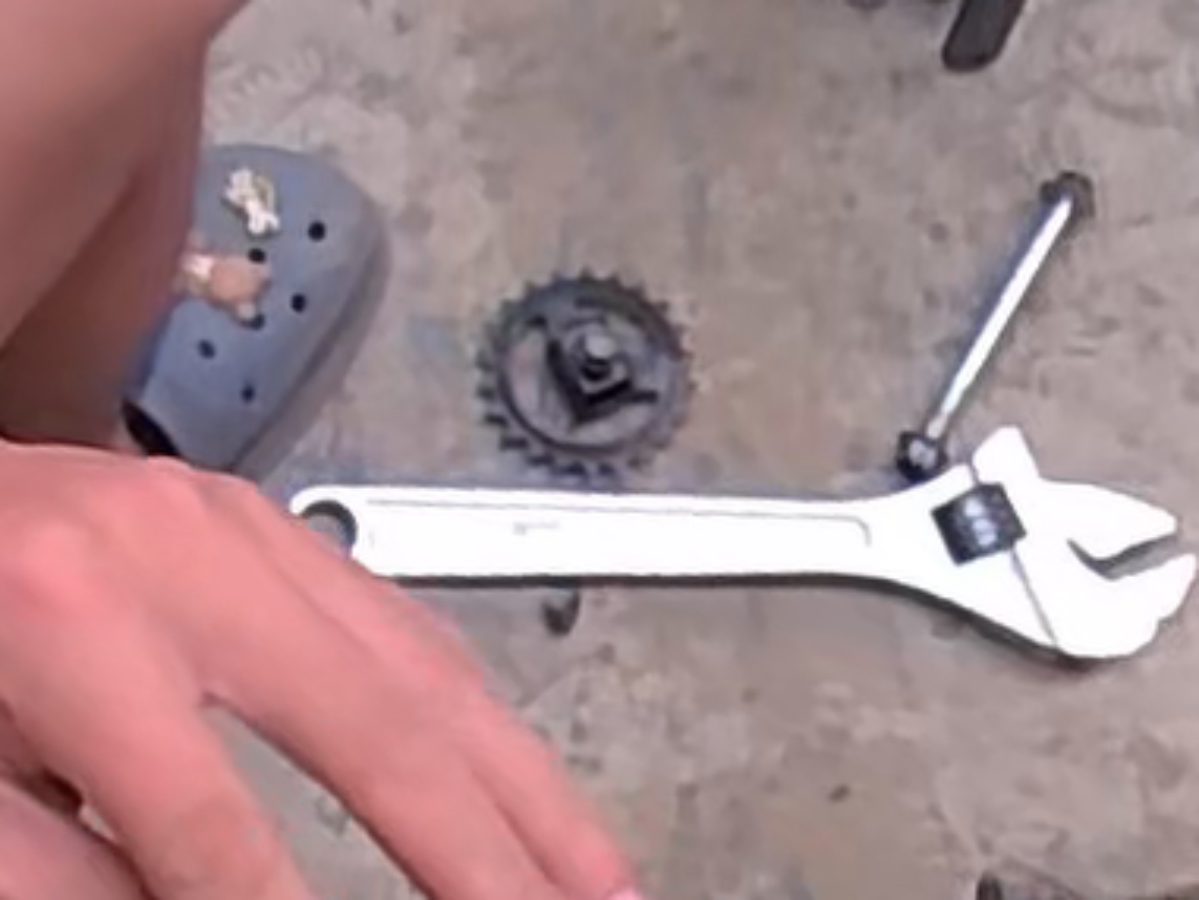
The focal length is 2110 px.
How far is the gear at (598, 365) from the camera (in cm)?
86.0
